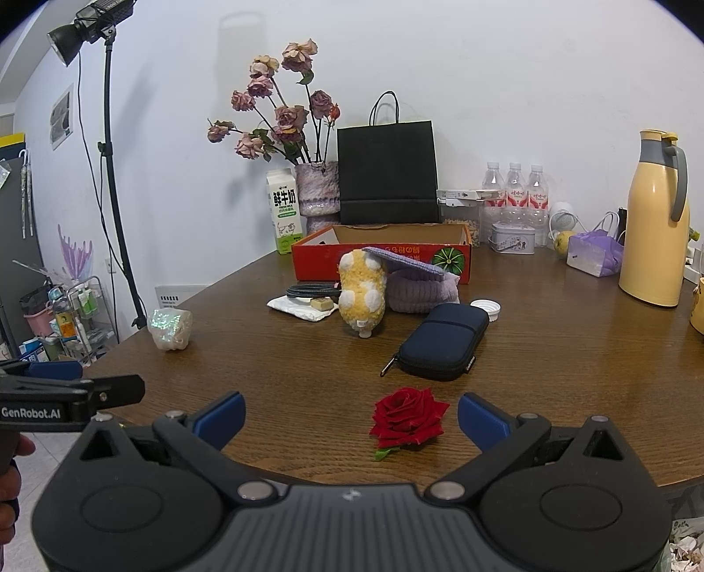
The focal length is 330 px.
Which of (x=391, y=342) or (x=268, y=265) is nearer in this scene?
(x=391, y=342)

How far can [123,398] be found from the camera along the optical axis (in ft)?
0.53

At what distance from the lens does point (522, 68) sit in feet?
2.03

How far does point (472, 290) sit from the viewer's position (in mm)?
523

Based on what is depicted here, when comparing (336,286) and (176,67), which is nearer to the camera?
(336,286)

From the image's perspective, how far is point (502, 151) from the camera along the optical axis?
750mm

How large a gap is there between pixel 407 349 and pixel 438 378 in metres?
0.04

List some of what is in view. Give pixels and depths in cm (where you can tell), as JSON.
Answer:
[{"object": "yellow plush toy", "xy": [362, 293], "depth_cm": 37.9}, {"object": "white cap", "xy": [485, 307]}, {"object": "red cardboard box", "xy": [349, 245]}, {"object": "dark blue zip case", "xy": [445, 341], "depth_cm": 33.0}, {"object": "purple pouch", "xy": [418, 286], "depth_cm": 42.3}]

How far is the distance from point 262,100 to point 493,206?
789 millimetres

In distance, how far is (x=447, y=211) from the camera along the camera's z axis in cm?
78.2

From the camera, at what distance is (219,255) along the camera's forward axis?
1172 millimetres

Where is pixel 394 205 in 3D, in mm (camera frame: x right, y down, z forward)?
(104, -288, 801)

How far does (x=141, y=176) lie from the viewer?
3.689 ft

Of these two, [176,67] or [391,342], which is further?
[176,67]

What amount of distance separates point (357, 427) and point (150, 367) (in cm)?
29.7

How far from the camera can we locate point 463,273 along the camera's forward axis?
54.0cm

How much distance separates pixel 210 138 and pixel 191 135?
348 mm

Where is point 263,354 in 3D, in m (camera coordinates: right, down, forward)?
(-0.109, 0.045, 0.388)
